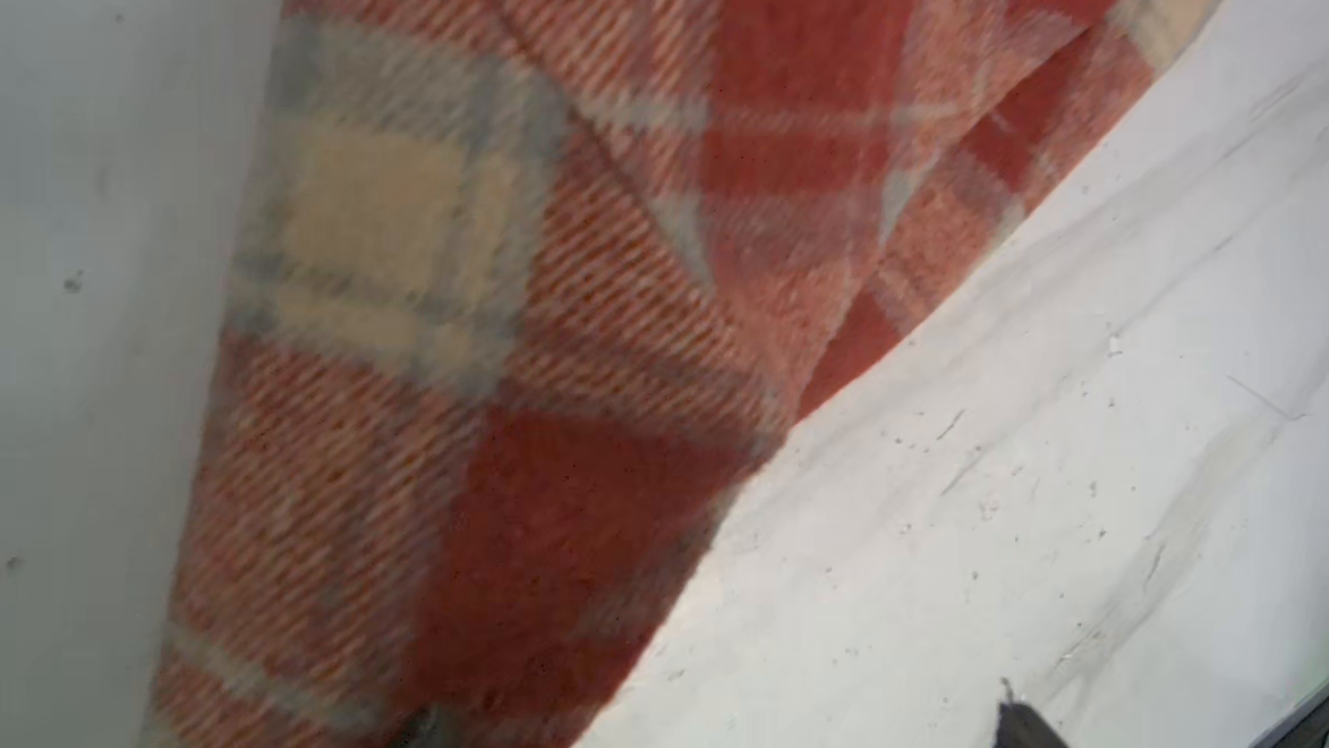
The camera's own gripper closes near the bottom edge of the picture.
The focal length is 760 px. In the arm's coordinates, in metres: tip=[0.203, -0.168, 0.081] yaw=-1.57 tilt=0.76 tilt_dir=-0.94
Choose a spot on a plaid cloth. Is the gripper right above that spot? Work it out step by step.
Plaid cloth: at (724, 17)
Where the gripper would land: (596, 655)
Error right in the image: about 0.013 m
Error up in the image: about 0.087 m
Image right, in the arm's axes = (cos(yaw), sin(yaw)) = (cos(-1.57), sin(-1.57)) = (0.001, -1.000)
Image up, in the arm's axes = (-sin(yaw), cos(yaw)) = (1.000, 0.001)
Move = error right * image right + error up * image up = 0.013 * (0.001, -1.000) + 0.087 * (1.000, 0.001) = (0.087, -0.013) m
Target = tip + move = (0.203, -0.168) + (0.087, -0.013) = (0.290, -0.181) m
Length of the move = sqrt(0.087^2 + (-0.013)^2) = 0.088 m
Lined up (within 0.02 m)? 0.088 >= 0.02, so no
